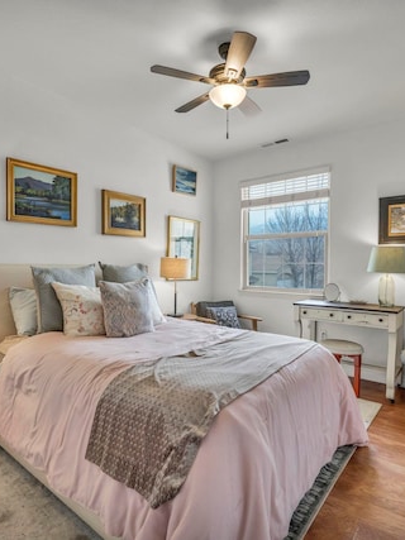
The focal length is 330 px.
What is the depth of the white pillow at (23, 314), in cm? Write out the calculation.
Opposite edges: (21, 287), (24, 336)
True size: about 37.0 cm
Size in the image = sqrt((24 - 21)^2 + (336 - 287)^2) = 49 px
Distance = focal length * true size / size in the image = 330 * 37.0 / 49 = 249.2 cm
